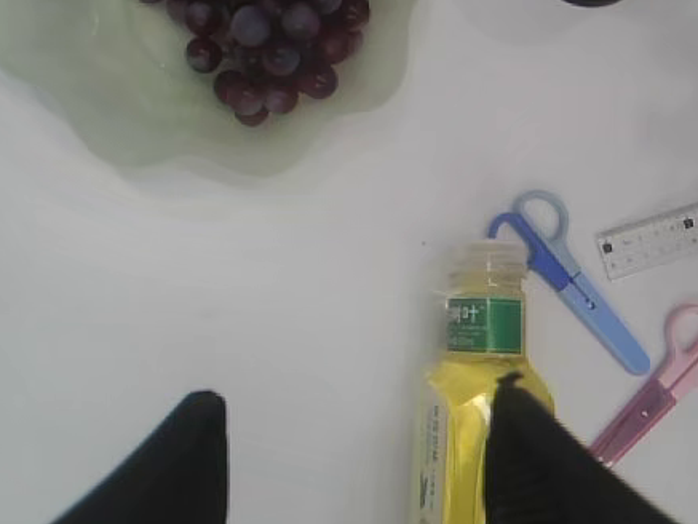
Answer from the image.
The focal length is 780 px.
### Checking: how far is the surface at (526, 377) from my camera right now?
15.5 inches.

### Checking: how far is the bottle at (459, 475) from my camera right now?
15.2 inches.

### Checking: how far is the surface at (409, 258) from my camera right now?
17.5 inches.

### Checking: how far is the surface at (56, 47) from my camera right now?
15.4 inches.

